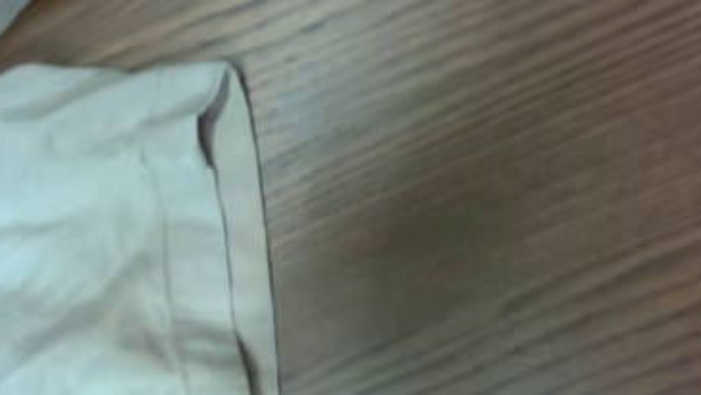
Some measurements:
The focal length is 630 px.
Query: How far back from the lens is point x=478, y=222? Roughly is fine.
Result: 10 in.
Query: Need depth of point x=493, y=357 from the camera. Roughly is fine.
Result: 11 in.
Query: Between point x=623, y=361 and point x=74, y=131, what's the distance? Roughly is fine.
Result: 10 in.
Query: How far is point x=597, y=343 from where the picture was taken? Roughly is fine.
Result: 11 in.
